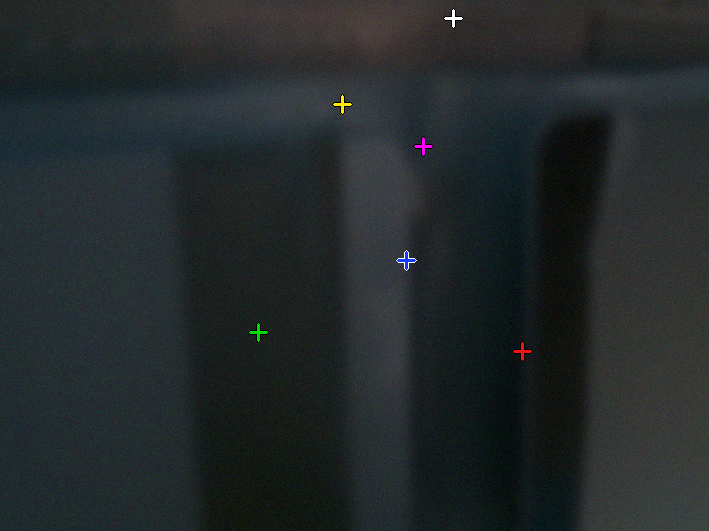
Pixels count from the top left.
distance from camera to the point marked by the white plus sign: 9.0 centimetres
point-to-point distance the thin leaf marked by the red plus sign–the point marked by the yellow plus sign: 3.0 centimetres
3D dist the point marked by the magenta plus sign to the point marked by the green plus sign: 2.1 centimetres
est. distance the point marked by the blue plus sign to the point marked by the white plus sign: 2.4 centimetres
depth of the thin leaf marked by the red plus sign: 9.3 centimetres
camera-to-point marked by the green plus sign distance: 7.6 centimetres
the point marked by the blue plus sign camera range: 8.3 centimetres
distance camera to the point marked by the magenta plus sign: 8.3 centimetres
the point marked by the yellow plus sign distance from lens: 8.1 centimetres
